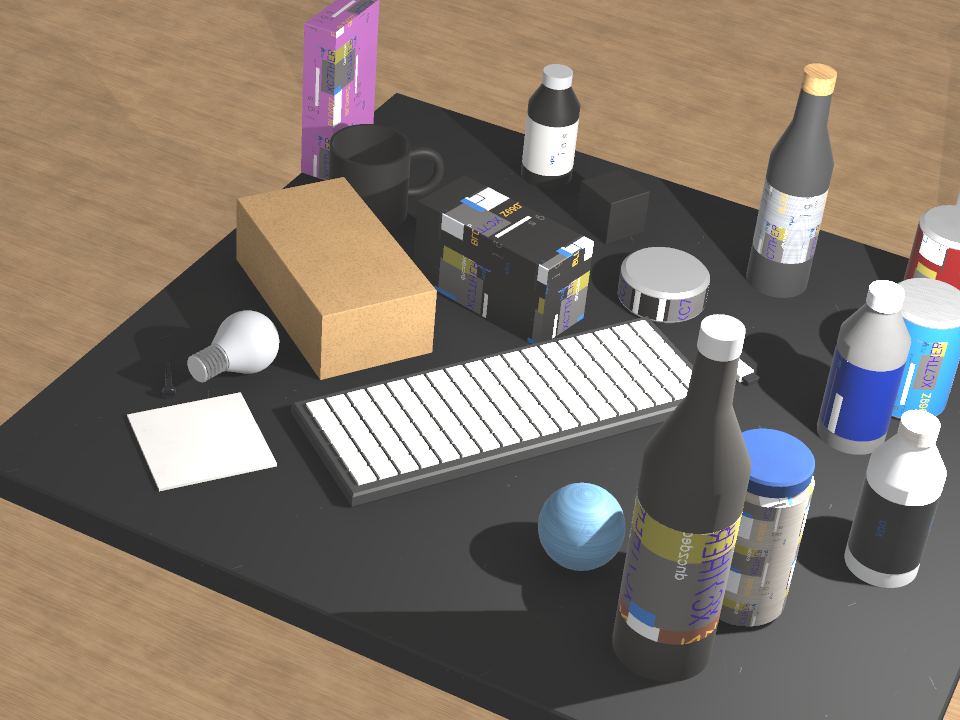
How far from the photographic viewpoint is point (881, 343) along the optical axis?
155.2cm

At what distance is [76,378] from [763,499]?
62.2cm

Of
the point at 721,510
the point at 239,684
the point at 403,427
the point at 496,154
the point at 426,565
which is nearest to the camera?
the point at 721,510

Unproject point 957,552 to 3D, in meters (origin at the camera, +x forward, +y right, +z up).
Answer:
(1.527, 0.392, -0.158)

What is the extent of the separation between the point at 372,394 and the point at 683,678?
0.388 metres

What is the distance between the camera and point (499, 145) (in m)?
1.989

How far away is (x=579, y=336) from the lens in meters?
1.697

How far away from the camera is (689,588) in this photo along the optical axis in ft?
4.359

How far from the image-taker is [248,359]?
5.284 ft

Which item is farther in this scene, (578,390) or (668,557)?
(578,390)

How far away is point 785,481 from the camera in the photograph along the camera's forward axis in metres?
1.351

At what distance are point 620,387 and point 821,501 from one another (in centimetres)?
20.4

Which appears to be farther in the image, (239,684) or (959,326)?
(239,684)

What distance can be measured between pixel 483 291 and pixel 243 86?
181.2 cm

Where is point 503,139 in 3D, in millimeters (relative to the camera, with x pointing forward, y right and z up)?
(2000, 25, 237)

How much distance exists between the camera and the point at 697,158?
3344 millimetres

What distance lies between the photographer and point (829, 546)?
4.990 feet

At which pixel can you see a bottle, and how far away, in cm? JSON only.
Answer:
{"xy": [795, 192], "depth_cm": 172.9}
